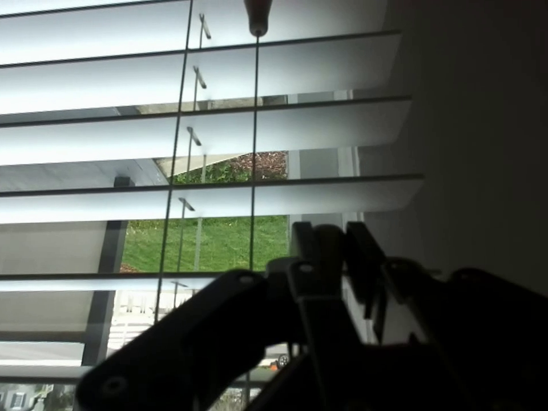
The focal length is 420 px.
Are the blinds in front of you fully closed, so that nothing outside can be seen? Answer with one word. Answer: No
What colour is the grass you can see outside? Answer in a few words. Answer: Bright green
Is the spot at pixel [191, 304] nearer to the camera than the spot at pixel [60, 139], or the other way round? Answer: The spot at pixel [191, 304]
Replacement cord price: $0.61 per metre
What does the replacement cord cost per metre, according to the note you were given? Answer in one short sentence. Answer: The replacement cord costs $0.61 per metre.
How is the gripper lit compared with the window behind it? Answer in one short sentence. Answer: The gripper is a dark silhouette against the bright window.
